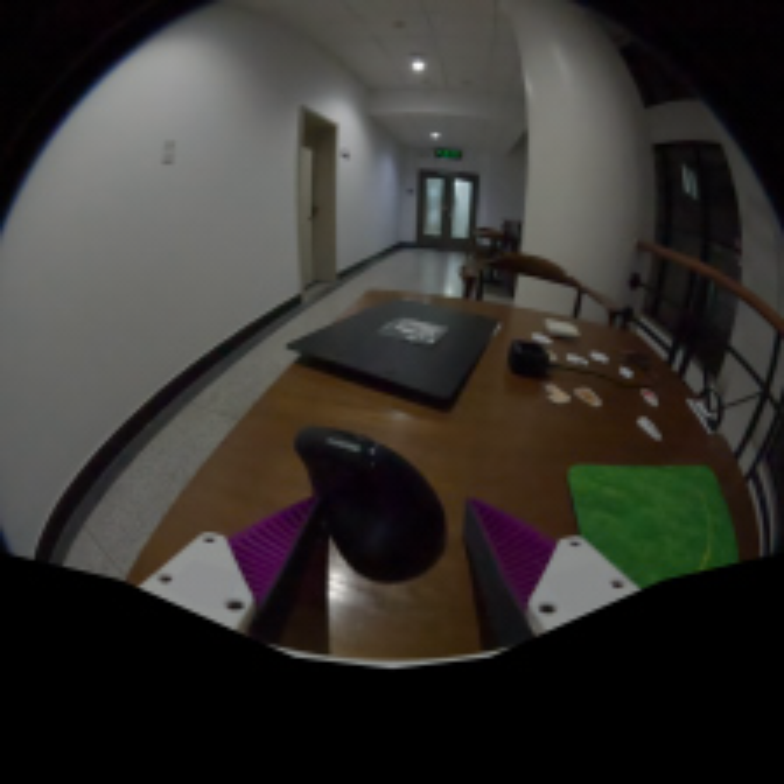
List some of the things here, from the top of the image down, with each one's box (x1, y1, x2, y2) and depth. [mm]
glass double door: [416, 172, 480, 248], 5813 mm
wooden chair: [462, 252, 626, 326], 1163 mm
black laptop: [287, 301, 497, 406], 399 mm
small black box: [508, 340, 550, 378], 364 mm
small white sticker: [546, 385, 570, 406], 344 mm

